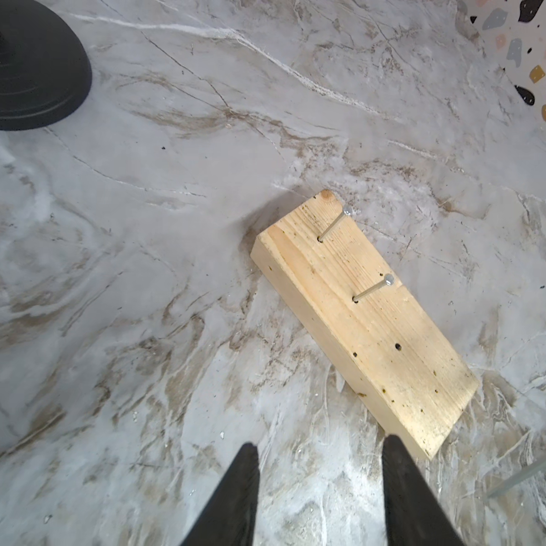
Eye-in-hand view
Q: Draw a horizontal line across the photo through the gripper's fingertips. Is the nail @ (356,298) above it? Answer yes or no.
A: Yes
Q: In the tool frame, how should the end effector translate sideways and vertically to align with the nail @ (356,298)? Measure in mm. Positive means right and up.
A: (+35, -26)
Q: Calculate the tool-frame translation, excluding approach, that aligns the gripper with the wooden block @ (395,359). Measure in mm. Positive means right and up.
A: (+65, -65)
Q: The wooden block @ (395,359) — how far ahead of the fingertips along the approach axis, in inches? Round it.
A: 5
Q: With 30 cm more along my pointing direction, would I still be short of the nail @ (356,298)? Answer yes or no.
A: No
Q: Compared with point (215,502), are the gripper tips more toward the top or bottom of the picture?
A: Top
